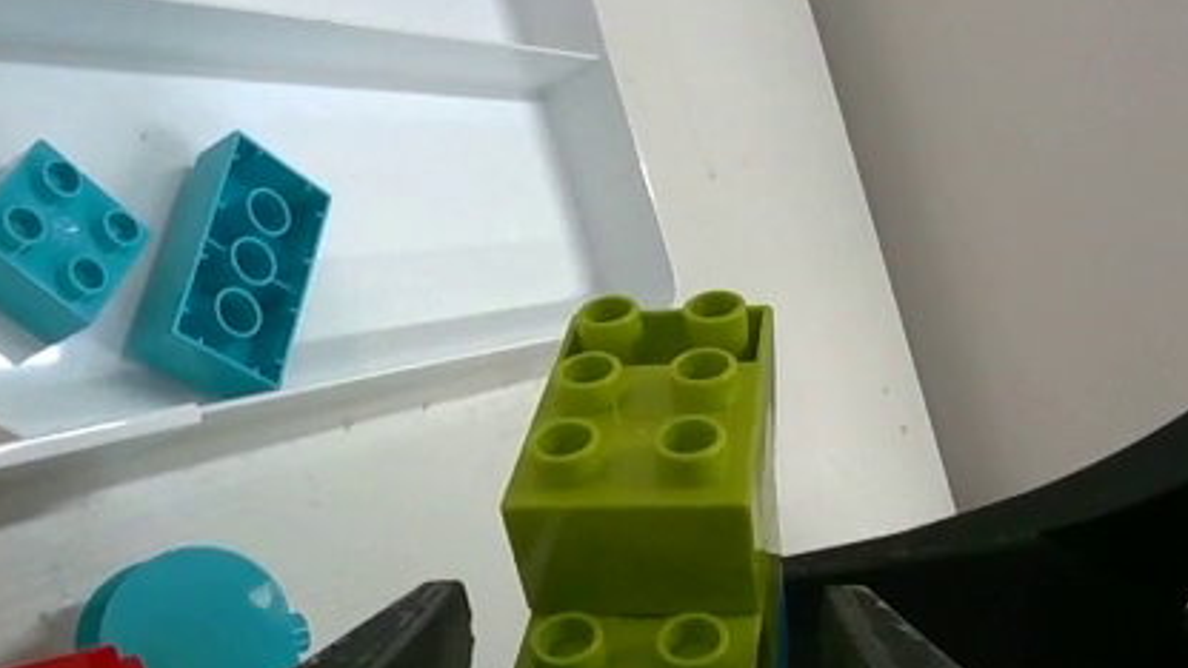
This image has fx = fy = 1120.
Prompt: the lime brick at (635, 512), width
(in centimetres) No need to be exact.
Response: 3 cm

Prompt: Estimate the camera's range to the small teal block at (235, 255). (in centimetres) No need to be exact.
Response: 29 cm

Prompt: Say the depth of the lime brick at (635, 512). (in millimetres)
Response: 138 mm

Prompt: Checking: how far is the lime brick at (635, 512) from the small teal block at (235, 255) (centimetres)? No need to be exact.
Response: 19 cm

